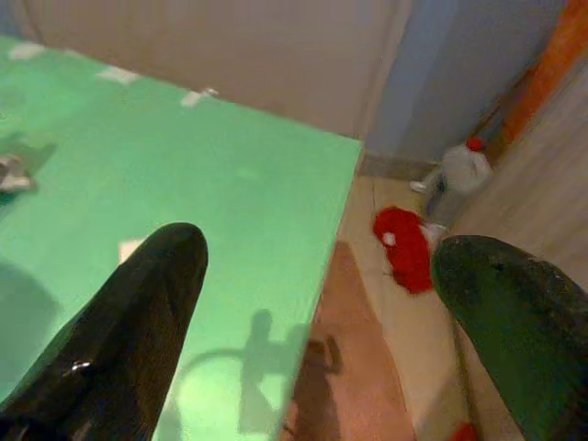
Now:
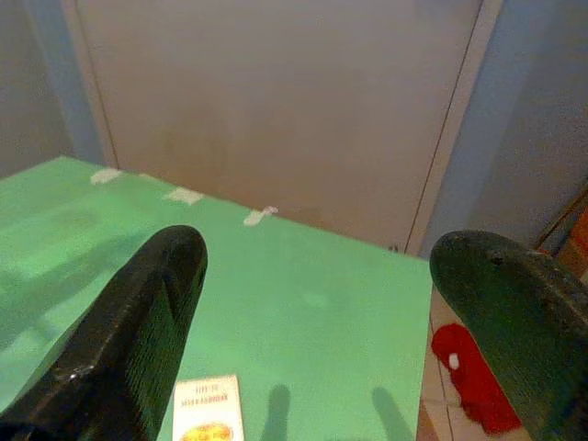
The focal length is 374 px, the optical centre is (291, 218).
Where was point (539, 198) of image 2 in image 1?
[481, 87]
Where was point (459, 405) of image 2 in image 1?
[391, 274]
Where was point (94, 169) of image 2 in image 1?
[12, 43]
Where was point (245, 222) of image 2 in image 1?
[182, 103]
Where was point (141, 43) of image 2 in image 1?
out of view
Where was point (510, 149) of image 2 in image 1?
[459, 34]
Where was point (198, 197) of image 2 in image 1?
[133, 78]
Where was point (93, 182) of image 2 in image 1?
[12, 57]
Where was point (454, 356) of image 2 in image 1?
[391, 235]
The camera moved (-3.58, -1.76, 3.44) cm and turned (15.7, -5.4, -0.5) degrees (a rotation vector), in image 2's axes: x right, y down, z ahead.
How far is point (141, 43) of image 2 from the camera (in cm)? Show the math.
Match in image 1: out of view, so can't triangulate
Estimated depth ≈ 87.9 cm
